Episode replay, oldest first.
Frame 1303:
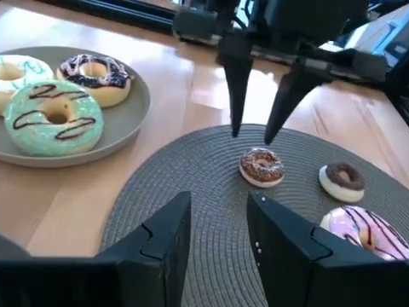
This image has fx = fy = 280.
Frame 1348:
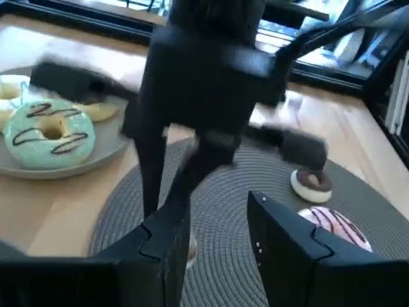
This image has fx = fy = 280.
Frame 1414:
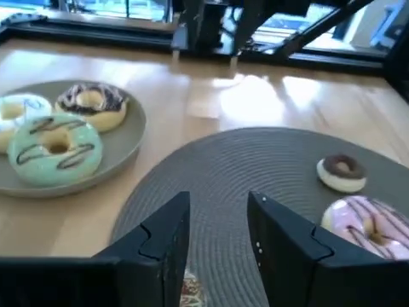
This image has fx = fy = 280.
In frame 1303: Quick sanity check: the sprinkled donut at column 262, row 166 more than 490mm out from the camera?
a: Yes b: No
b
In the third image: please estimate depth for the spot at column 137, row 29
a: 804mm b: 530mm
b
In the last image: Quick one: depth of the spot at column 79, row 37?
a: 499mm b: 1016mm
a
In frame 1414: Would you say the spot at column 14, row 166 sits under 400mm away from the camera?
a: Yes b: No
a
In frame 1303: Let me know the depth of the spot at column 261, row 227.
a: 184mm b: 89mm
b
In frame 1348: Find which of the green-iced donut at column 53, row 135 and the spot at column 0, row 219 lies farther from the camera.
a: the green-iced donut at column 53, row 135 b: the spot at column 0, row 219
a
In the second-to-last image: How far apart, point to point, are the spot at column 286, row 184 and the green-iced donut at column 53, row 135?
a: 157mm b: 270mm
b
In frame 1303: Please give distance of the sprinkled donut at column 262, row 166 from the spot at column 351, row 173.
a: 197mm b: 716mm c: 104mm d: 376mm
c
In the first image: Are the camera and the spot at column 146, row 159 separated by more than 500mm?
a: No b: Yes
a
